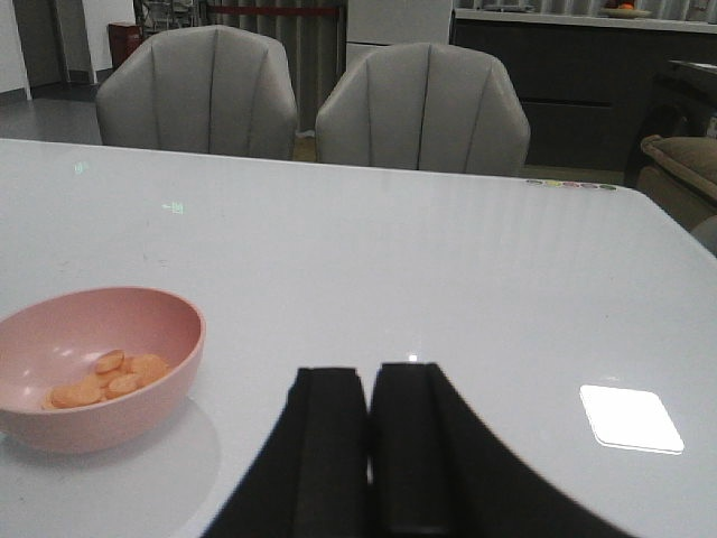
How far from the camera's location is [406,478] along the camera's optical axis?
80mm

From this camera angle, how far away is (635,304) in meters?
0.532

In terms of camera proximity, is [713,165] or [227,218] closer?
[227,218]

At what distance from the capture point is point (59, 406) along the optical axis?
13.60 inches

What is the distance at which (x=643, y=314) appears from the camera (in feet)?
1.691

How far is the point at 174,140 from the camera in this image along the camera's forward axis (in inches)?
52.96

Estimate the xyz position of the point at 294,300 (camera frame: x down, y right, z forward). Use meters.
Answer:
(0.042, -0.056, 0.506)

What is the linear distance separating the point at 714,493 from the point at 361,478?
13.55 inches

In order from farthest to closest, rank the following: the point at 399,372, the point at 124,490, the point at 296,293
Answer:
the point at 296,293 → the point at 124,490 → the point at 399,372

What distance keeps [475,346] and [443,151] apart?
2.814 feet

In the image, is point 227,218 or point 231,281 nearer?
point 231,281

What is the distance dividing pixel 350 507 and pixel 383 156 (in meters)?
1.227

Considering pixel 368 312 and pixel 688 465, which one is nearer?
pixel 688 465

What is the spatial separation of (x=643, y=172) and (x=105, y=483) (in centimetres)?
149.7

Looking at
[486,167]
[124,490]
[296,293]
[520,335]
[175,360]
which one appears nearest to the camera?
[124,490]

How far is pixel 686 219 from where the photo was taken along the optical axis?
1279mm

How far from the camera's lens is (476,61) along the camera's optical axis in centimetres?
122.4

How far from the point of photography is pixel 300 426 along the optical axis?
0.295 ft

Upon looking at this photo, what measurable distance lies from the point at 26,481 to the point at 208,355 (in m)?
0.142

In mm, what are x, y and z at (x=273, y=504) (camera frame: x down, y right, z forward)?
(33, -11, 72)

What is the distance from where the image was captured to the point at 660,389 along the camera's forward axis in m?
0.416

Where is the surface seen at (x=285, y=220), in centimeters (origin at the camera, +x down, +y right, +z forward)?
(-4.4, -8.7, 68.1)

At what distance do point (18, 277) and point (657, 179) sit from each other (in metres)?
1.405
